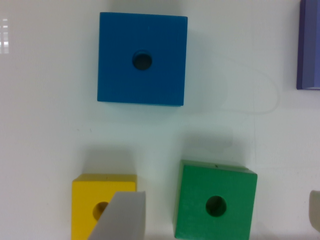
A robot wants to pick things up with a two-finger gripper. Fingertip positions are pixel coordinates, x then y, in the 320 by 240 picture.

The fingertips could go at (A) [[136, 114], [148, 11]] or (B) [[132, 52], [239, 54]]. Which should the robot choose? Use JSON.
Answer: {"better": "A", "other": "finger_hits_object"}

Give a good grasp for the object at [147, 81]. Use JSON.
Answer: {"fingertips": [[89, 60], [196, 66]]}

